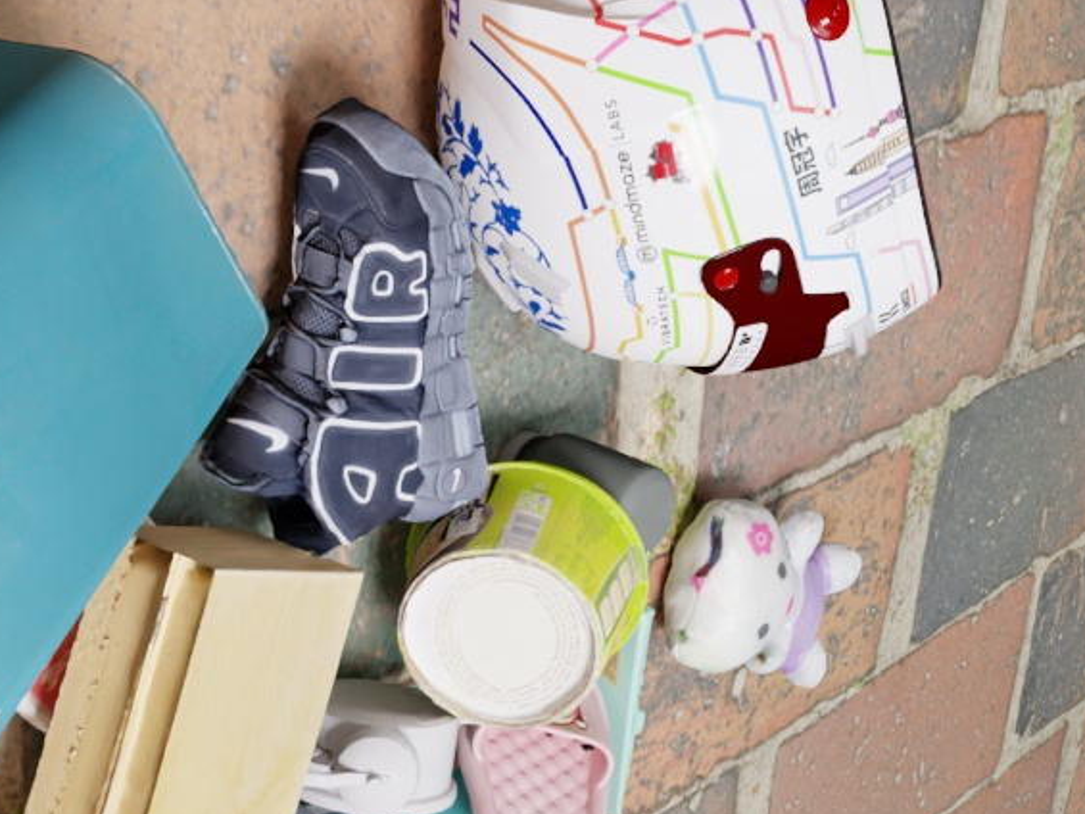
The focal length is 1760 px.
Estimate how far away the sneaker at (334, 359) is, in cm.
89.3
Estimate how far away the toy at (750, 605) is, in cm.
131.6
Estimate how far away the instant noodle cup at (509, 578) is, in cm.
101.7
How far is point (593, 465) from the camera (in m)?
1.055
